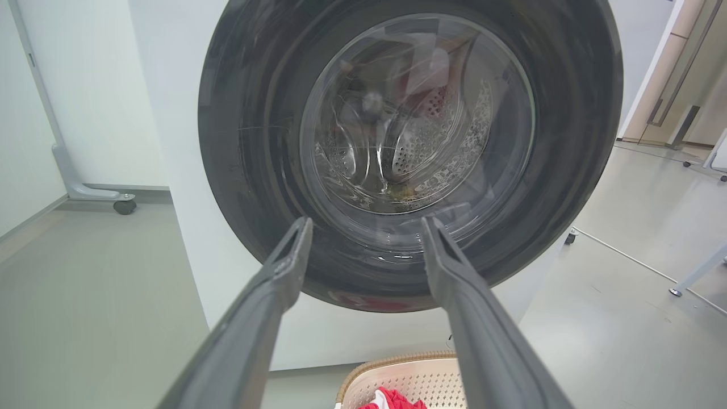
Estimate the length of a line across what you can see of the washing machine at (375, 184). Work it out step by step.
Physical span ≈ 54.0 cm
Edge pixels: (170, 184), (595, 184)
Span in pixels = 595 - 170 = 425 px
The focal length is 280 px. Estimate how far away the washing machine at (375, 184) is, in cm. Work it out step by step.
Distance from the camera = focal length × physical span / span in pixels = 280 × 54.0 / 425 = 35.6 cm
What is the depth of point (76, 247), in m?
0.761
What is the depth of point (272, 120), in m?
0.279
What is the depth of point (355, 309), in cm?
47.2
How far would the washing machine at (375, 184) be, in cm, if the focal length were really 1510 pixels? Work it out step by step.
Distance from the camera = focal length × physical span / span in pixels = 1510 × 54.0 / 425 = 191.9 cm
